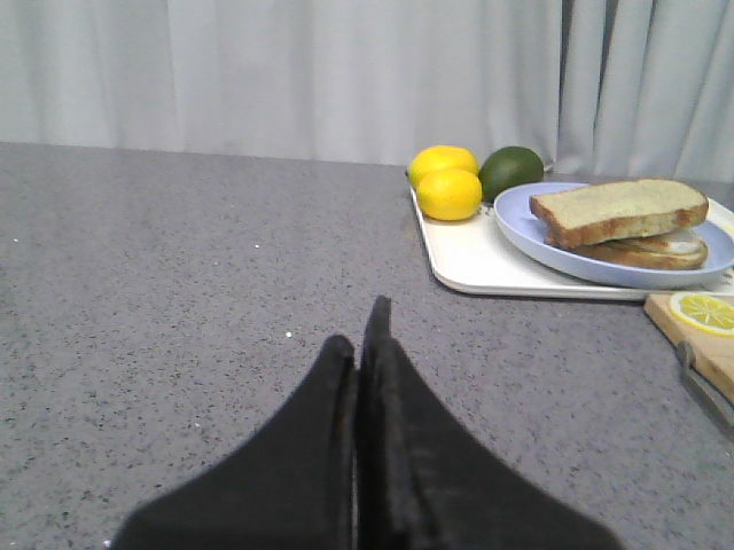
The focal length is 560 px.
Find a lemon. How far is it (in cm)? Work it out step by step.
Position in the image: (450, 194)
Endpoints: (416, 194), (481, 194)
Span in pixels = 481 − 416 = 65 px
Physical span ≈ 6.7 cm
Depth = focal length × physical span / span in pixels = 560 × 6.7 / 65 = 57.7 cm
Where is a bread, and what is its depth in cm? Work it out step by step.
Position in the image: (590, 214)
Endpoints: (546, 223), (706, 196)
Span in pixels = √((706 − 546)² + (223 − 196)²) = 162 px
Physical span ≈ 14.2 cm
Depth = focal length × physical span / span in pixels = 560 × 14.2 / 162 = 49.1 cm
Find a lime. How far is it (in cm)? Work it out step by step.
Position in the image: (510, 166)
Endpoints: (499, 149), (515, 185)
Span in pixels = √((515 − 499)² + (185 − 149)²) = 39 px
Physical span ≈ 4.7 cm
Depth = focal length × physical span / span in pixels = 560 × 4.7 / 39 = 67.5 cm
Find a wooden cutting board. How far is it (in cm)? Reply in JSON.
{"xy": [715, 350], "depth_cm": 39.8}
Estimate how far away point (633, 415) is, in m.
0.360
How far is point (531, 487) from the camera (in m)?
0.066
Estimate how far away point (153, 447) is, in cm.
31.3
